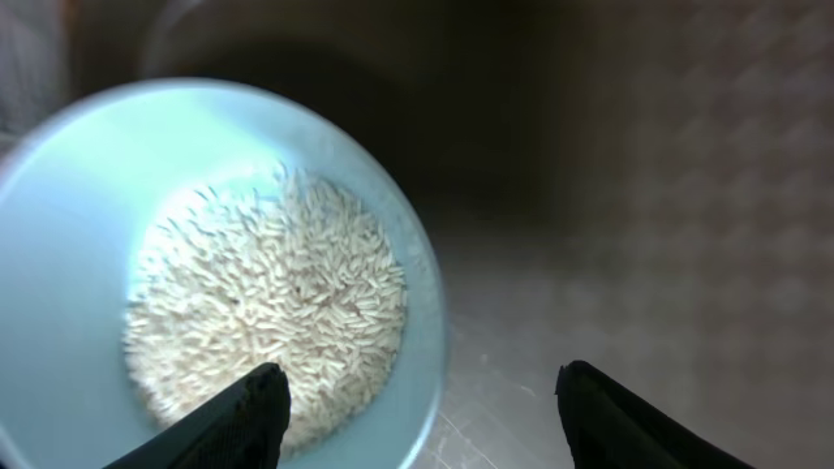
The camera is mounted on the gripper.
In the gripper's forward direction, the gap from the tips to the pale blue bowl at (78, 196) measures 3.6 centimetres.
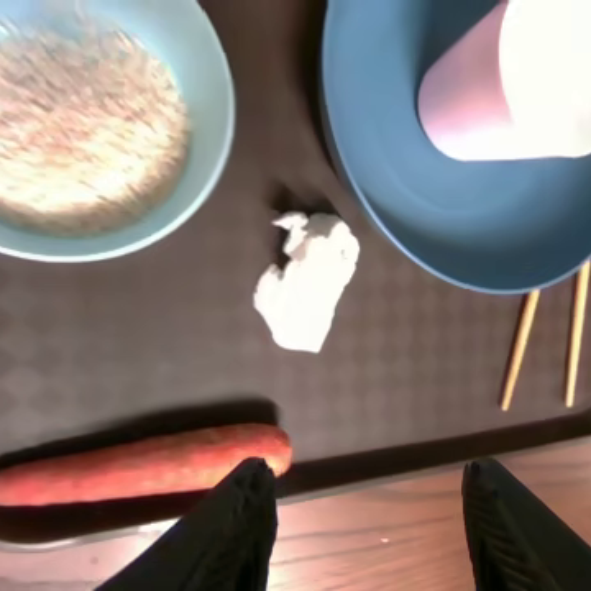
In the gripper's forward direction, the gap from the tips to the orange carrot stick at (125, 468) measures 10.2 centimetres.
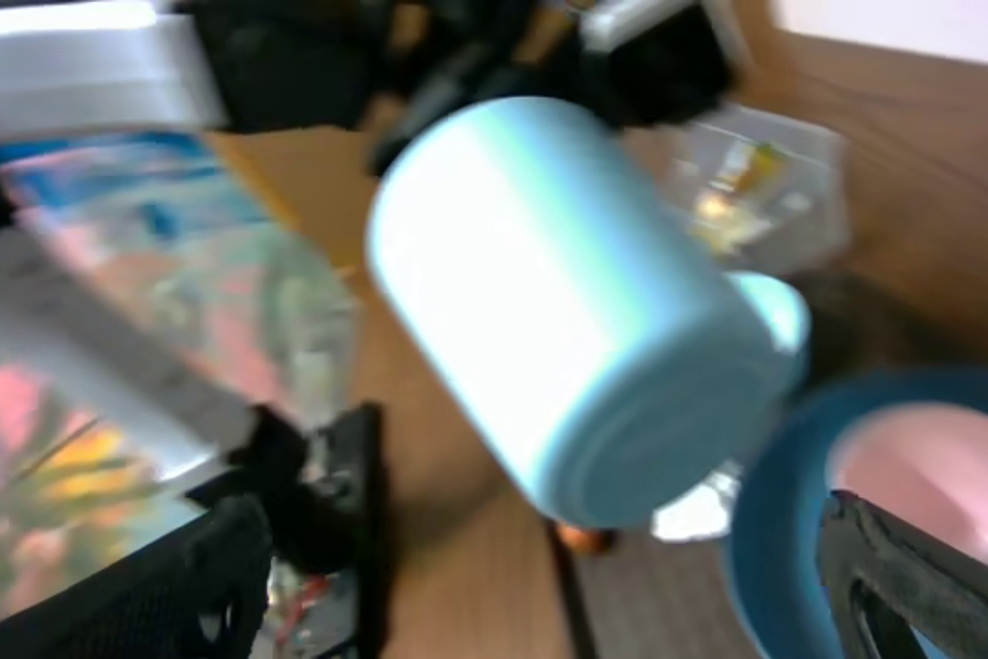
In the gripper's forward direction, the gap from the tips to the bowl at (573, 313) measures 4.9 centimetres.
